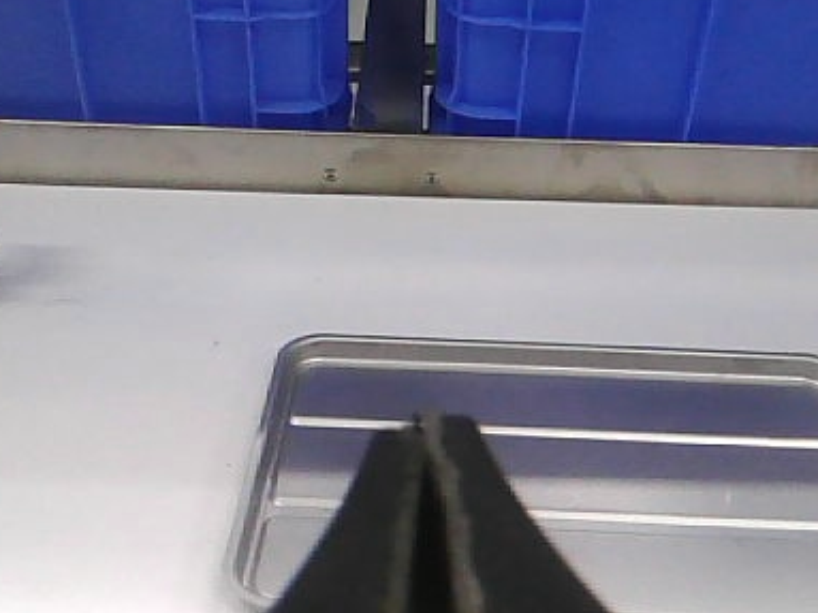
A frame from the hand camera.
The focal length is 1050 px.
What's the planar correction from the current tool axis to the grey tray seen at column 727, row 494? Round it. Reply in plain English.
The gripper should go 0.11 meters right and 0.15 meters down.
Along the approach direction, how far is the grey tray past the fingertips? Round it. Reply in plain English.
0.22 meters in the pointing direction.
